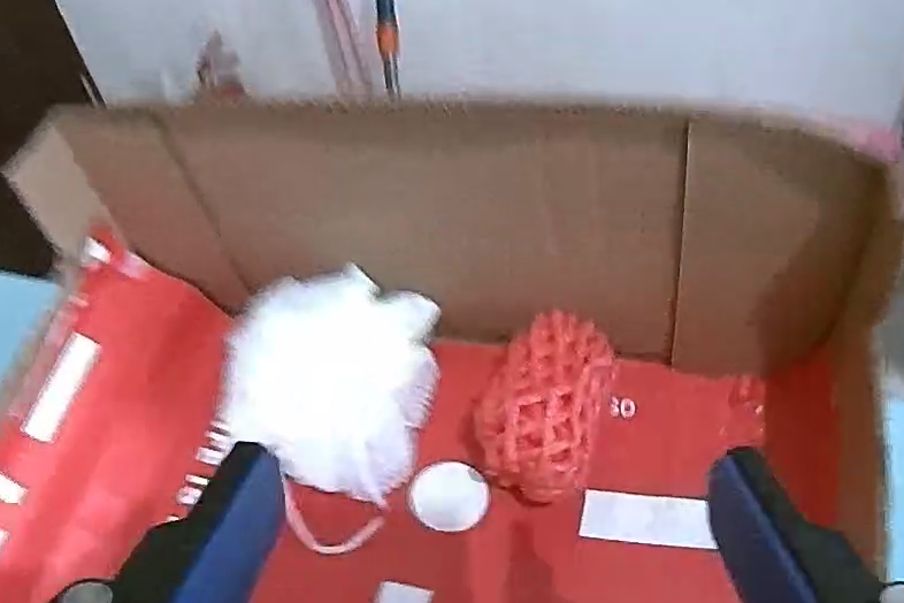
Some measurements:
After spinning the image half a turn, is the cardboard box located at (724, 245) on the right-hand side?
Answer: No.
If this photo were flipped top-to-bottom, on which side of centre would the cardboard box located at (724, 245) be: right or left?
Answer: Right.
